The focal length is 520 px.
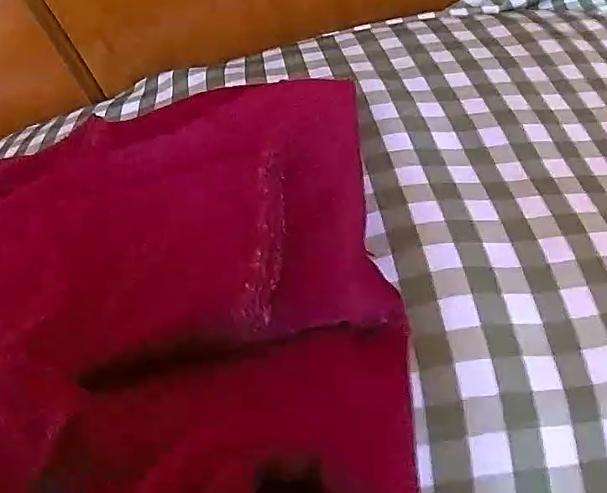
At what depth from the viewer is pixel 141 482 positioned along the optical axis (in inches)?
6.18

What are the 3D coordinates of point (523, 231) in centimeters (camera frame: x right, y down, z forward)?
(10.4, -1.1, 22.5)

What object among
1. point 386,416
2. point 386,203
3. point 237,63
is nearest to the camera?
point 386,416

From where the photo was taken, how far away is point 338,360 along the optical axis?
0.618 feet

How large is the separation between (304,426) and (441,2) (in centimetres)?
38.7

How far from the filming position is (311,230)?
225mm

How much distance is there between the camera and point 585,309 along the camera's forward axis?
0.193 metres

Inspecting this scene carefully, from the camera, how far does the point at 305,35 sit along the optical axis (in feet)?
1.390

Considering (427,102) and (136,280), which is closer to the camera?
(136,280)

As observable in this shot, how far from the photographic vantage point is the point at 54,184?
10.83 inches

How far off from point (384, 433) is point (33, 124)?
0.443 meters

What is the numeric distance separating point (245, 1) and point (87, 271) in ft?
0.935

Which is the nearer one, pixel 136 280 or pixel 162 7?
pixel 136 280

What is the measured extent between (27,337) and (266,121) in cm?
16.7

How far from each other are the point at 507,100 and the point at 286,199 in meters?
0.164

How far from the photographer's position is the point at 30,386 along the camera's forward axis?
0.614ft

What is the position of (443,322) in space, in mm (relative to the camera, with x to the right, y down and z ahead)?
(57, 28, 200)

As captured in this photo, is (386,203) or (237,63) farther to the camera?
(237,63)

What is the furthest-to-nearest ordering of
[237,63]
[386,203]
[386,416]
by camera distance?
1. [237,63]
2. [386,203]
3. [386,416]

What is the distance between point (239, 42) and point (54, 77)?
172 millimetres

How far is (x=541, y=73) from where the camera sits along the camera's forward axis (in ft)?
1.005

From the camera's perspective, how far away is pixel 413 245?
0.229 metres

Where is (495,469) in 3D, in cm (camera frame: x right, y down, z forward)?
(7.1, 7.1, 15.8)
